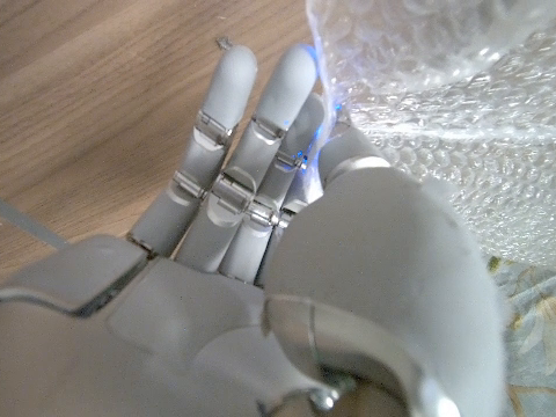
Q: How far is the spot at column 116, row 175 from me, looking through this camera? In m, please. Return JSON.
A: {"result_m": 0.265}
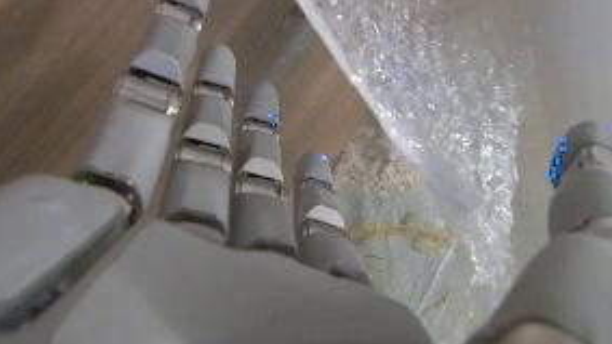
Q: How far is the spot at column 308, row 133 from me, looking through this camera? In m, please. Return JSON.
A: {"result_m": 0.500}
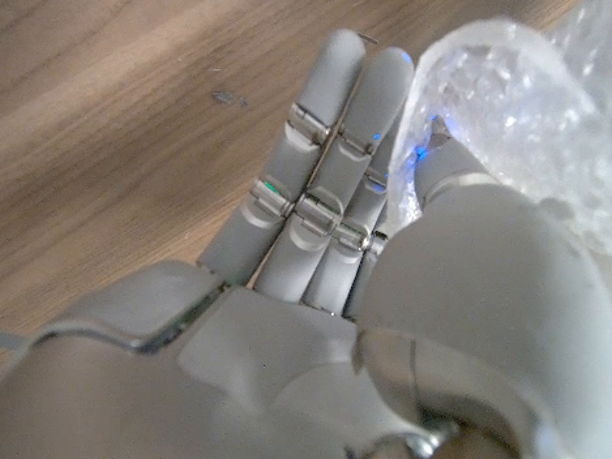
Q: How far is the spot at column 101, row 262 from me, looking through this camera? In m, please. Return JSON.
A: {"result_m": 0.275}
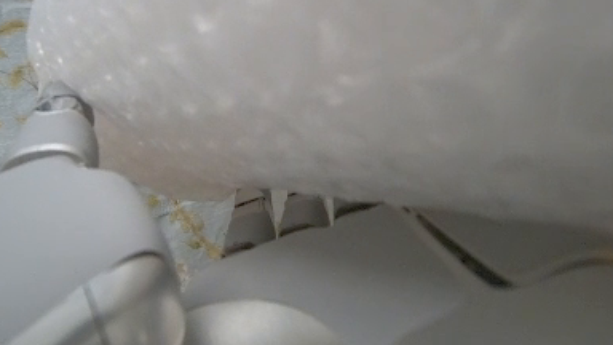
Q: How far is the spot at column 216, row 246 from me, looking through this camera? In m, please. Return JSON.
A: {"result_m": 0.549}
